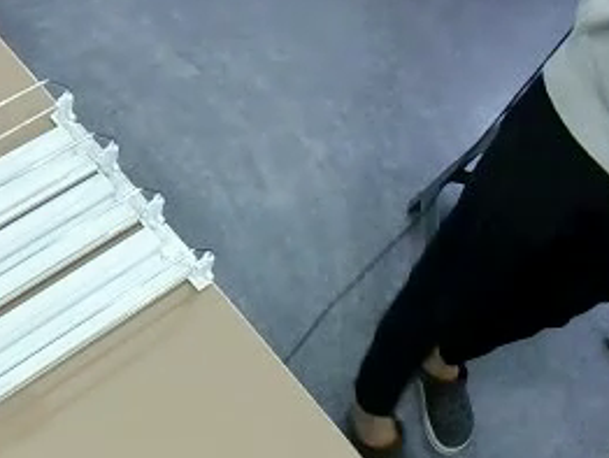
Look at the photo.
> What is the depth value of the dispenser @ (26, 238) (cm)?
~75.4 cm.
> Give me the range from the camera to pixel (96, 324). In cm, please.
~73.0 cm.
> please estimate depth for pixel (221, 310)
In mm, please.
~777 mm.
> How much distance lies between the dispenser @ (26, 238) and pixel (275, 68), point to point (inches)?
~57.4 in.
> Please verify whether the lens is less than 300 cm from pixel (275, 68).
Yes.
